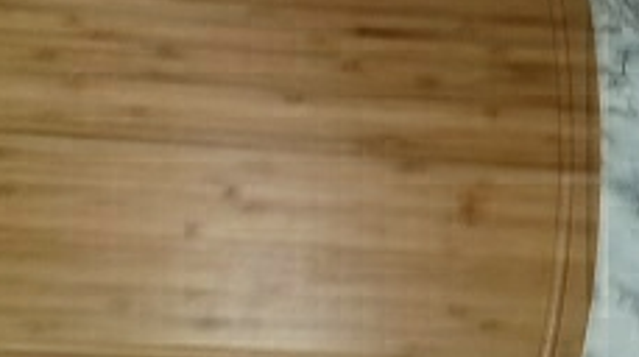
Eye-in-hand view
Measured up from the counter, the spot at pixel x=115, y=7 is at 2.1 cm.
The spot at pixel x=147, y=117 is 2.1 cm above the counter.
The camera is 52.5 cm above the counter.
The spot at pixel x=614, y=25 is 0.0 cm above the counter.
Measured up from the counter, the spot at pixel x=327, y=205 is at 2.1 cm.
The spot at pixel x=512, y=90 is 1.9 cm above the counter.
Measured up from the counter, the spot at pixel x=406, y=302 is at 2.0 cm.
